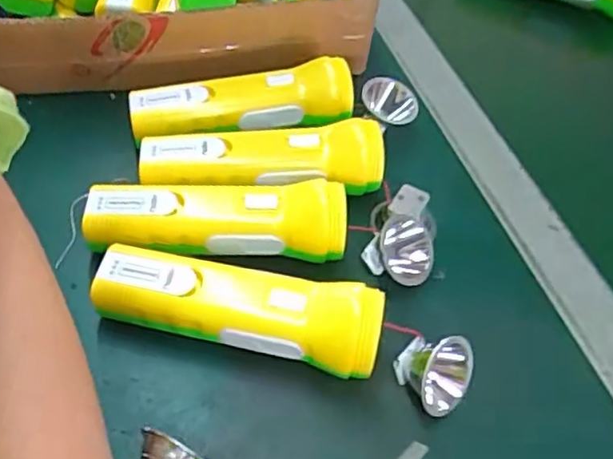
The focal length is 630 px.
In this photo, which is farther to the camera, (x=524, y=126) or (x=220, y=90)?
(x=524, y=126)

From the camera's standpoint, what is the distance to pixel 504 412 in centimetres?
37.5

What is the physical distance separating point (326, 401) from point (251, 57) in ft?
0.931

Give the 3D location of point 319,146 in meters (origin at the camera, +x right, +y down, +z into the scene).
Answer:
(0.007, -0.057, 0.434)

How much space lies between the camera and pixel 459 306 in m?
0.410

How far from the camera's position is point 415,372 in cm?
37.0

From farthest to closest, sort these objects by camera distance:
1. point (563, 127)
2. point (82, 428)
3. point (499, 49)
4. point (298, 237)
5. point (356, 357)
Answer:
point (563, 127)
point (499, 49)
point (298, 237)
point (356, 357)
point (82, 428)

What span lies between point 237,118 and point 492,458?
27.6 cm

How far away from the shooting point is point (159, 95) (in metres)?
0.459

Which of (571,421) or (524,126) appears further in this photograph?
(524,126)

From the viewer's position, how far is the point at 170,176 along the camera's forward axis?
0.419m

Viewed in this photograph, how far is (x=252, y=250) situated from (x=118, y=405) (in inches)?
4.85

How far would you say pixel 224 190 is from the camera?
1.326ft

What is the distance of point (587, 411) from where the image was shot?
37.9 centimetres

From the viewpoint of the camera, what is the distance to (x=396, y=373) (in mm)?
372

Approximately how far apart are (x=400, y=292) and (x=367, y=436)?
0.099m

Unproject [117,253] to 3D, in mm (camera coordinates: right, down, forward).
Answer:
(-114, 14, 367)

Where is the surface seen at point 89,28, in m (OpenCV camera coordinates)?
(-0.165, -0.153, 0.456)

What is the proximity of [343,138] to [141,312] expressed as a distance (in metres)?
0.185

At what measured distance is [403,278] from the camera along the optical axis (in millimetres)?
412

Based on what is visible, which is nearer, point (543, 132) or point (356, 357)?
point (356, 357)

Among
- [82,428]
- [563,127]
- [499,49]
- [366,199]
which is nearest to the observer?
[82,428]

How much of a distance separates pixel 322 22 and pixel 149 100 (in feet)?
0.495
